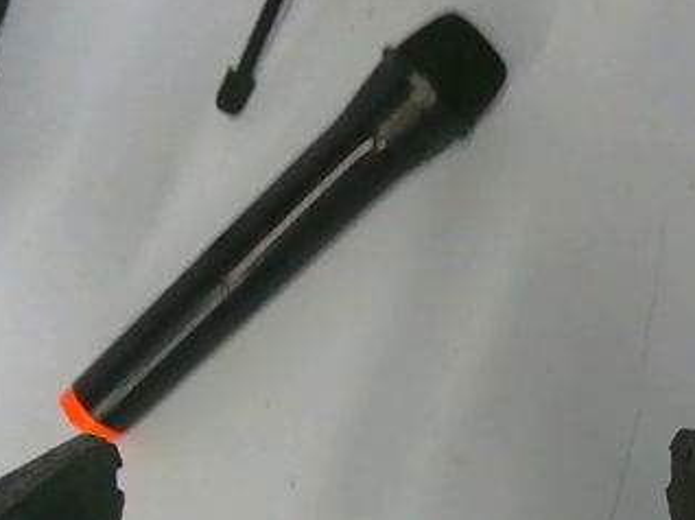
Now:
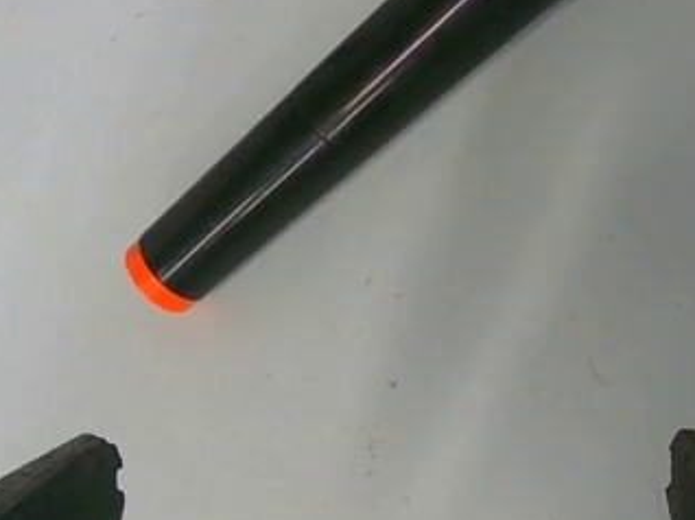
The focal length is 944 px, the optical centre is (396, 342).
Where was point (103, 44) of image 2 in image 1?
[31, 235]
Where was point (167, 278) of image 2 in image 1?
[99, 415]
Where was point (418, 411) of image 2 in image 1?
[316, 504]
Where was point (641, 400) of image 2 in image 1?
[495, 474]
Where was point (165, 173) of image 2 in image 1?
[89, 334]
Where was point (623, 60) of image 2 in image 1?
[452, 219]
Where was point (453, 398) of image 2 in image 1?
[344, 489]
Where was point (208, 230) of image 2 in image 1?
[133, 371]
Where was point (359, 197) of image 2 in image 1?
[256, 338]
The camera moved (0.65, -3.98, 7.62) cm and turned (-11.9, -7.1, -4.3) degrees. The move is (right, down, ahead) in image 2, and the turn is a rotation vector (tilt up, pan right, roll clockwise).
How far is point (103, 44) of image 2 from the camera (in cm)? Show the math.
Same point in image 1: (31, 235)
Lens distortion: small
Without the rotation = (31, 235) rotated by (11.9, 7.1, 4.3) degrees = (162, 13)
Parallax in x = 162 − 103 = 59 px
Pixels from centre = 162 − 396 = -234 px
Depth = (focal length × move right − pixels from centre × move ahead) ÷ parallax = (944 × 0.65 − (-234) × 7.62) ÷ 59 = (613.6 − (-1783.08)) ÷ 59 = 2396.68 ÷ 59 = 40.6 cm
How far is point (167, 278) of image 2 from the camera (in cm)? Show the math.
Same point in image 1: (99, 415)
Lens distortion: small
Without the rotation = (99, 415) rotated by (11.9, 7.1, 4.3) degrees = (225, 201)
Parallax in y = 201 − 278 = -77 px
Pixels from centre = 201 − 342 = -141 px
Depth = (focal length × move down − pixels from centre × move ahead) ÷ parallax = (944 × (-3.98) − (-141) × 7.62) ÷ (-77) = (-3757.12 − (-1074.42)) ÷ (-77) = -2682.7 ÷ (-77) = 34.8 cm
